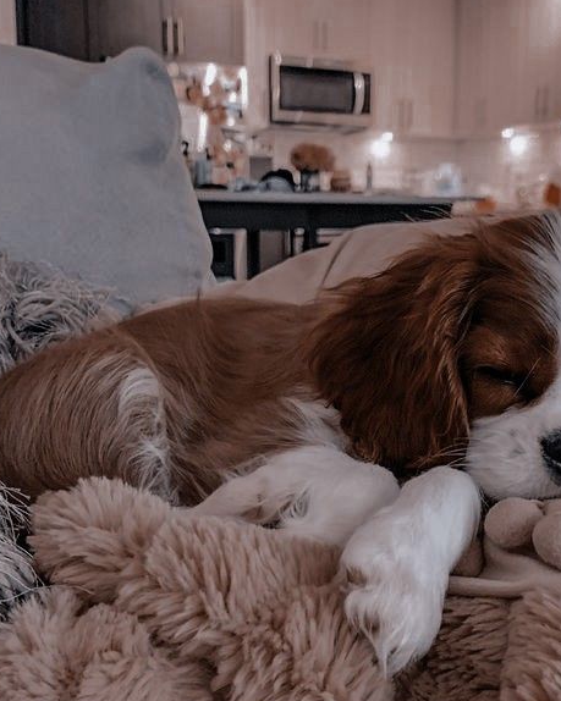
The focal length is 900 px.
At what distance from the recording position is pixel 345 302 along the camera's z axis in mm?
1244

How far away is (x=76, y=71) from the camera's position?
216 cm

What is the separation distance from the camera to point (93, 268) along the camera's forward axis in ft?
6.43

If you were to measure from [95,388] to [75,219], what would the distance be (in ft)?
2.64

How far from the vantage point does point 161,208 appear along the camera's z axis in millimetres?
2142

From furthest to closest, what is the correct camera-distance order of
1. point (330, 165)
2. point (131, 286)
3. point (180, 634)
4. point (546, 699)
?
point (330, 165) → point (131, 286) → point (180, 634) → point (546, 699)

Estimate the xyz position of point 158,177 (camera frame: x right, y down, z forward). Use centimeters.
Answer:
(-29, -41, 217)

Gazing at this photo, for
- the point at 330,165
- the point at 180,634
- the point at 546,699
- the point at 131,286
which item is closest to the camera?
the point at 546,699

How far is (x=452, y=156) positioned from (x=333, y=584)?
9458 mm

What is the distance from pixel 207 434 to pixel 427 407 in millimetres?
379

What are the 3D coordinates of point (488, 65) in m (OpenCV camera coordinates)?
(2.05, -2.79, 8.96)

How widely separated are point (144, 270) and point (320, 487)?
3.69 feet

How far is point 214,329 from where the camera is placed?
1488mm

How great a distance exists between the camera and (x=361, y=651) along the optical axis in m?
0.72

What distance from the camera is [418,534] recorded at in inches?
32.8

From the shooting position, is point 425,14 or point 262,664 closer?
point 262,664

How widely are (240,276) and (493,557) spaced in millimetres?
3963

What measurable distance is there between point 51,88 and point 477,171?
26.6 feet

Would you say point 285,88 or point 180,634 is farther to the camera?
point 285,88

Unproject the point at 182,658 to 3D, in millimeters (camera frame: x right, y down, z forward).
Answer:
(-84, 263, 753)

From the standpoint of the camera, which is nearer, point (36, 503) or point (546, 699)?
point (546, 699)

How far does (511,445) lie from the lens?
1045 mm

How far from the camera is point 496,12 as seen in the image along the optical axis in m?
8.78
